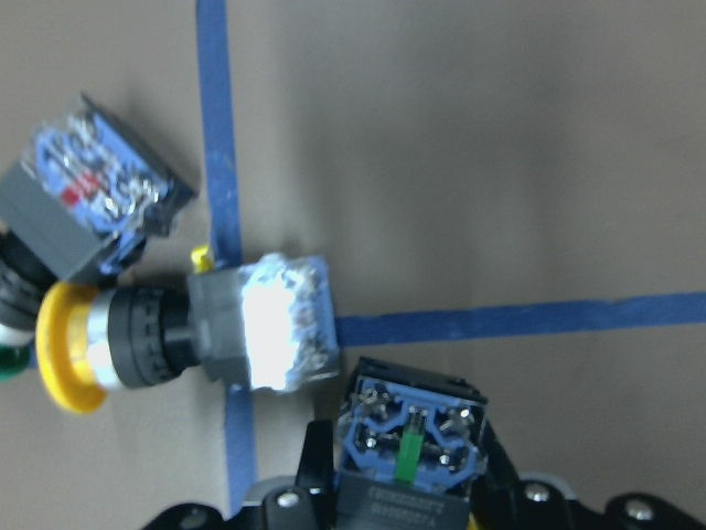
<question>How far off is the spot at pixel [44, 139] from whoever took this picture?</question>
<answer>Looks like 0.13 m.</answer>
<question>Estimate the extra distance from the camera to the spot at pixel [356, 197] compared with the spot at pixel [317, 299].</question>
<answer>The spot at pixel [356, 197] sits 0.03 m further back.</answer>
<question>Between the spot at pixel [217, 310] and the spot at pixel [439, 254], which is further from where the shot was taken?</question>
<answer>The spot at pixel [439, 254] sits farther back.</answer>
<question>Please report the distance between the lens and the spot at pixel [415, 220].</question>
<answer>Somewhere near 0.16 m.</answer>
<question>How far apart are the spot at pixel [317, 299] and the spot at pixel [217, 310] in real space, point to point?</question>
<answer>0.03 m</answer>
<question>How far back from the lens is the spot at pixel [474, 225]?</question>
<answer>Depth: 0.16 m.</answer>
